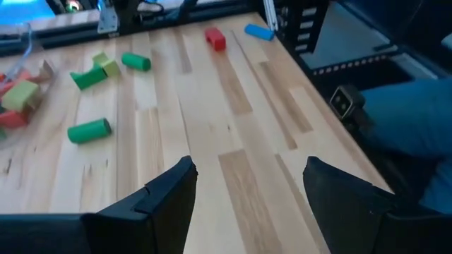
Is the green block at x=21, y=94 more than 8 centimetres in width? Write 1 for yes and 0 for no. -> 0
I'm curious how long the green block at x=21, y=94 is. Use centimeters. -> At full length, the green block at x=21, y=94 measures close to 6.8 centimetres.
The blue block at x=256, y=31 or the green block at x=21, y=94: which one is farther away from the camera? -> Out of the blue block at x=256, y=31 and the green block at x=21, y=94, the one further from the camera is the blue block.
